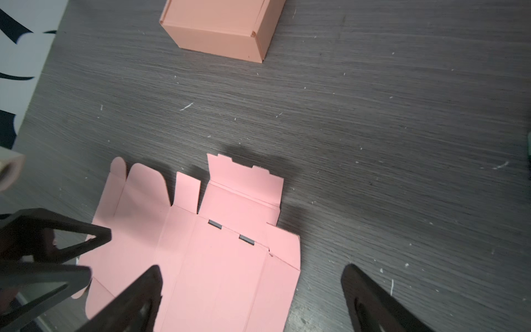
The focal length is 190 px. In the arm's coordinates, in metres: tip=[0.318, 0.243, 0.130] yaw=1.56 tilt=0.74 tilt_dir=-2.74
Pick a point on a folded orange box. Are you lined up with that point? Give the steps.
Folded orange box: at (221, 26)
Where the gripper would land if it went straight down: (285, 241)
Gap right in the picture ≈ -0.064 m
Gap up in the picture ≈ 0.232 m
Picture right, in the arm's axes = (cos(yaw), sin(yaw)) = (cos(1.56), sin(1.56)) = (0.011, 1.000)
Picture up, in the arm's axes = (-sin(yaw), cos(yaw)) = (-1.000, 0.011)
Move = gap right × picture right + gap up × picture up = -0.064 × (0.011, 1.000) + 0.232 × (-1.000, 0.011) = (-0.233, -0.061) m
Target = tip + move = (0.318, 0.243) + (-0.233, -0.061) = (0.085, 0.182) m
Length of the move = √((-0.233)² + (-0.061)²) = 0.241 m
Lined up (within 0.02 m)? 0.241 ≥ 0.02, so no
